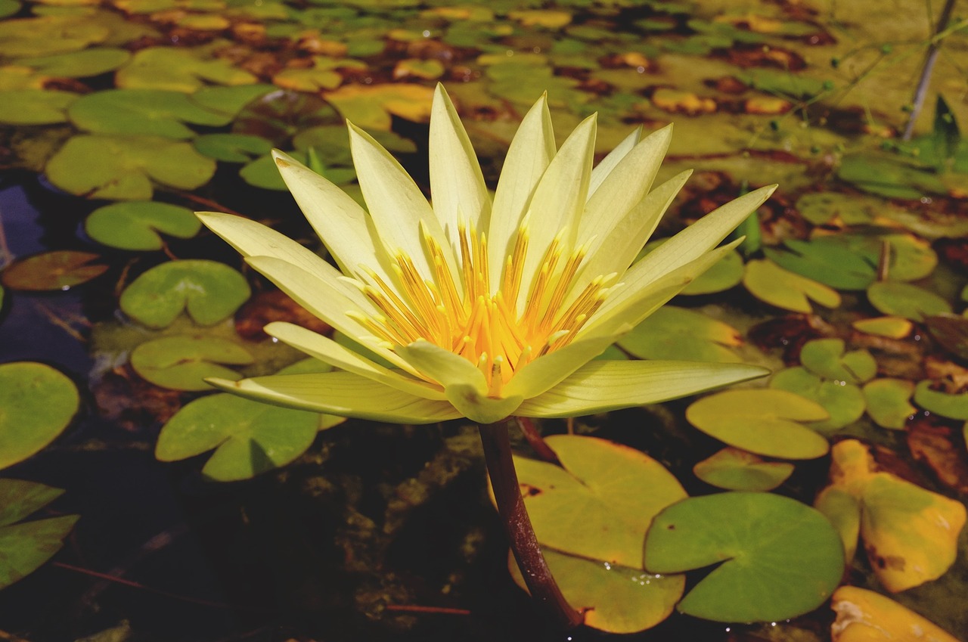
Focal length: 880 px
required jaw opening for the flower stem at (522, 525): 5mm
max dimension of the green lily pad at (749, 555): 47mm
depth reading for the pale yellow petal at (342, 397): 171mm
the pale yellow petal at (342, 397) max extent: 49mm
the yellow stamen cluster estimated length: 56mm
